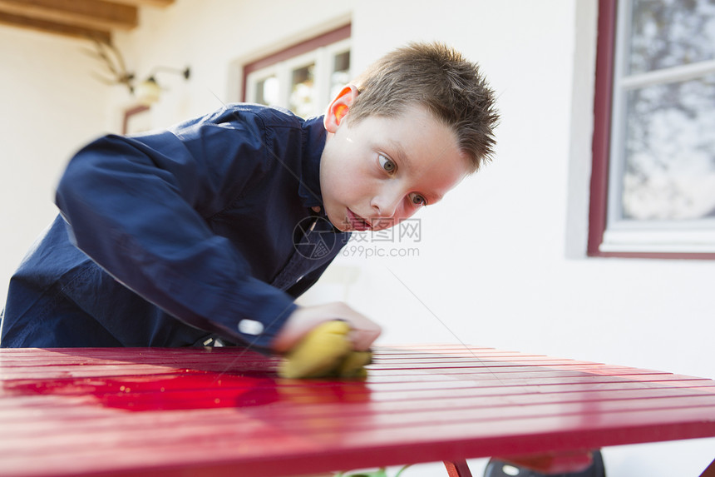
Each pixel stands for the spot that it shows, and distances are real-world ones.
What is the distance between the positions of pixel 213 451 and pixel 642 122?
177 cm

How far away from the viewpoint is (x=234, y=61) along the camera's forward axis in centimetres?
399

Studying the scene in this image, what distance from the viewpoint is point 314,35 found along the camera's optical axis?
11.1ft

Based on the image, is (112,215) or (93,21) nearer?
(112,215)

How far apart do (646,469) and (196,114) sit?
3.56m

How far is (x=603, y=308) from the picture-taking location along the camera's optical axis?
174cm

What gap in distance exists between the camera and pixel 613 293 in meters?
1.71

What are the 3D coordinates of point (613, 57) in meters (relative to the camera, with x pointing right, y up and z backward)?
(0.75, 0.53, -1.87)

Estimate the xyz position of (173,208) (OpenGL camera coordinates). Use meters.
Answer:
(-0.21, 0.03, -0.71)

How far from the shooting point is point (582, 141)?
188cm

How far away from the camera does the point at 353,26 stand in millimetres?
2912

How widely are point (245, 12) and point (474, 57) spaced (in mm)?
2115

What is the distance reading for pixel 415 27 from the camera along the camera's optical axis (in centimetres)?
256

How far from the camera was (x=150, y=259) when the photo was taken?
2.24 feet

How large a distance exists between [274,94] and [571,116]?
2253 mm

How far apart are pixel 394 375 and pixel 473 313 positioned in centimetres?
147

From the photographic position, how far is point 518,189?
205 cm

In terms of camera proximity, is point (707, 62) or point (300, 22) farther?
point (300, 22)

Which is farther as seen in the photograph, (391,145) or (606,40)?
(606,40)

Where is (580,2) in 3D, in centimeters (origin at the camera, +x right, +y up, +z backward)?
(66, 69, -187)

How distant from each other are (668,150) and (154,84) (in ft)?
12.9

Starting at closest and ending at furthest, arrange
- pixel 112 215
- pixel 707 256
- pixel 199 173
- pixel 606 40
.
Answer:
pixel 112 215
pixel 199 173
pixel 707 256
pixel 606 40

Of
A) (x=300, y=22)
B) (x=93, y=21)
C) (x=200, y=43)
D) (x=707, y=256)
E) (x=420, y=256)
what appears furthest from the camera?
(x=93, y=21)
